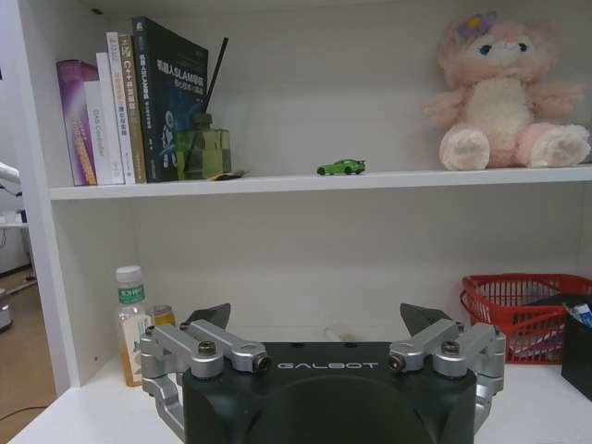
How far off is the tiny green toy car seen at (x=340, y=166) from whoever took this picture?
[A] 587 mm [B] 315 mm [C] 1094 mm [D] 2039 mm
A
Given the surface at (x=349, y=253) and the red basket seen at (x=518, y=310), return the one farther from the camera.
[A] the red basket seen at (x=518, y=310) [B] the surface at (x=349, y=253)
B
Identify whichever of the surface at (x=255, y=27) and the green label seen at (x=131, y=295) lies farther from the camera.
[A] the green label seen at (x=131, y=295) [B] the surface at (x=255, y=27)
B
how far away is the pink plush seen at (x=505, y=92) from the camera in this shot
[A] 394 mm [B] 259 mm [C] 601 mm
C
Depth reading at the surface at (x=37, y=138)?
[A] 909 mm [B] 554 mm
B
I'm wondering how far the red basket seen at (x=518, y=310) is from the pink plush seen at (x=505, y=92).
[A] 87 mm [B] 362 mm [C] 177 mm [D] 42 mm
B
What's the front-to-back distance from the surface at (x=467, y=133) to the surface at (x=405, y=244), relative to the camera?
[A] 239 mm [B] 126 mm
A
